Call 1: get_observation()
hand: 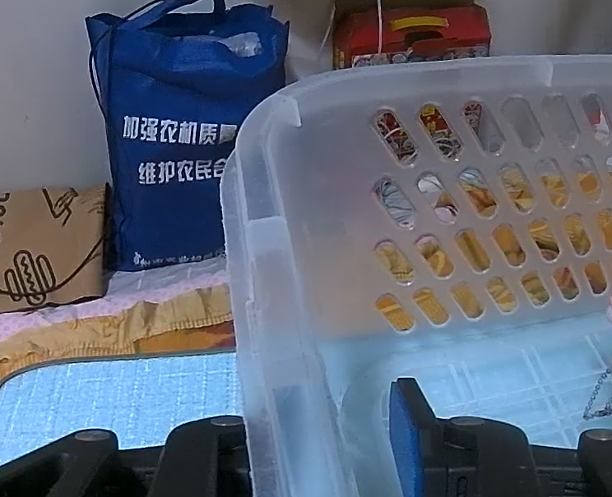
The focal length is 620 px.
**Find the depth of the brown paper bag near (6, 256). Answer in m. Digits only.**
0.800

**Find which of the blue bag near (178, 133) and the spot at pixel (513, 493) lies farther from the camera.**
blue bag near (178, 133)

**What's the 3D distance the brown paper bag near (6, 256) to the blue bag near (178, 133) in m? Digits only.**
0.312

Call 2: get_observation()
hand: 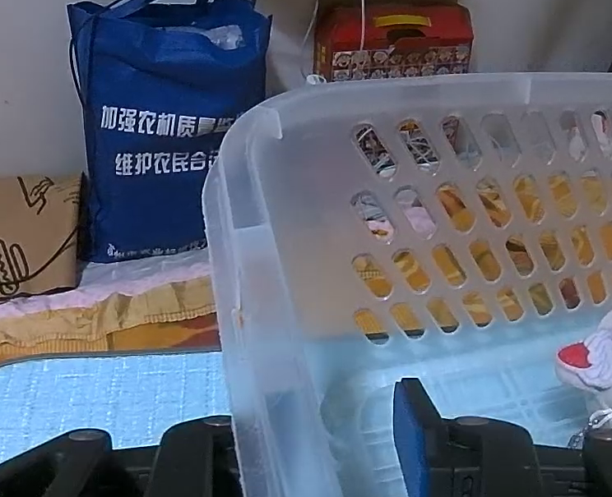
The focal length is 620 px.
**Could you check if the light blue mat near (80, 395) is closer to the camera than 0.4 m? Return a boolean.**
true

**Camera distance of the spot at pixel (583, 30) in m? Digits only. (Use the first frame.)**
1.059

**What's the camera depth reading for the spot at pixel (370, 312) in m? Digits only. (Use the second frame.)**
0.234

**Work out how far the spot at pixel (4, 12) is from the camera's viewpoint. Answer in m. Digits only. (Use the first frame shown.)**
0.715

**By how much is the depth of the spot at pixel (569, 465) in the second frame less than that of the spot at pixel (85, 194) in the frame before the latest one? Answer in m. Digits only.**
0.777

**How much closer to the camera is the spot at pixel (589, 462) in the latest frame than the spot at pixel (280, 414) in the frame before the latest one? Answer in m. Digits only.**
0.022

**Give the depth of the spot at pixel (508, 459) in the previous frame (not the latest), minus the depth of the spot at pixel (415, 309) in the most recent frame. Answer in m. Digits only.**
-0.151

